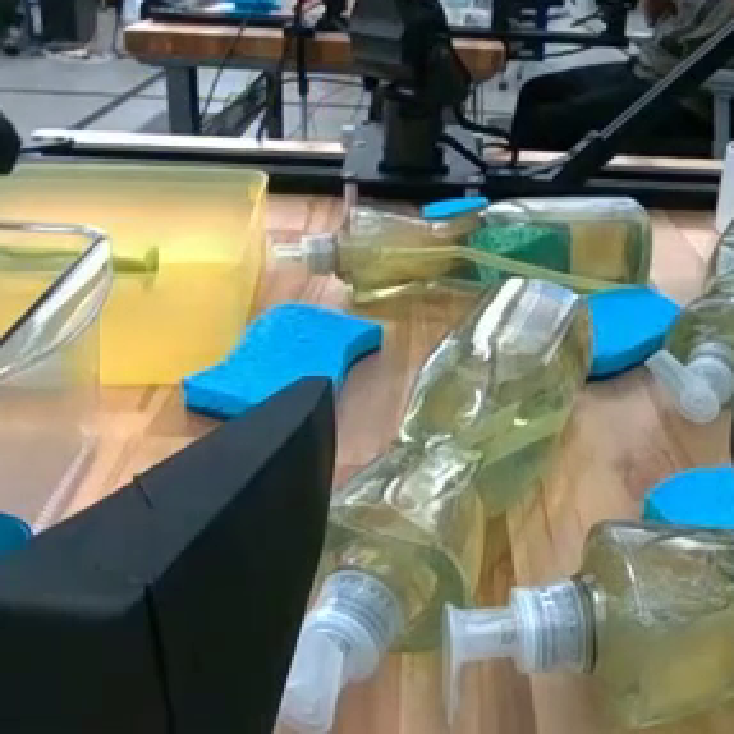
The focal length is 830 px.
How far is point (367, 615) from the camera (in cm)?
26.5
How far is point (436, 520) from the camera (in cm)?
30.2
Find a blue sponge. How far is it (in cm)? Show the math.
Location: (303, 338)
Endpoints: (185, 379), (383, 328)
Size in pixels = sqrt((383 - 185)**2 + (379 - 328)**2) = 204 px
Physical size ~ 11.7 cm
Distance = focal length * physical size / size in pixels = 830 * 11.7 / 204 = 47.6 cm
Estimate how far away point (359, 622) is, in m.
0.26
